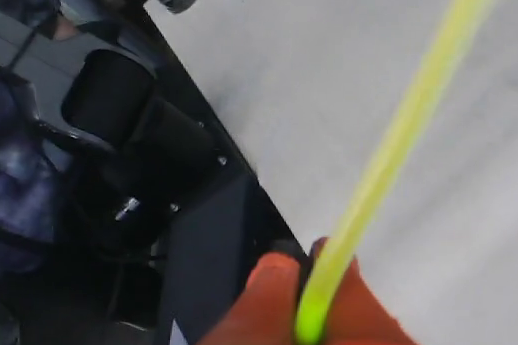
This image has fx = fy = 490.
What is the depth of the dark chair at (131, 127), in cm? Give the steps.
Real size: about 15.8 cm
Endpoints: (80, 73), (189, 188)
Apparent size = sqrt((189 - 80)^2 + (188 - 73)^2) = 158 px
Depth = focal length * real size / apparent size = 490 * 15.8 / 158 = 49.0 cm
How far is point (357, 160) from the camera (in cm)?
46.3
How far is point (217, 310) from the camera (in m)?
0.474
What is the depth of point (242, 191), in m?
0.508
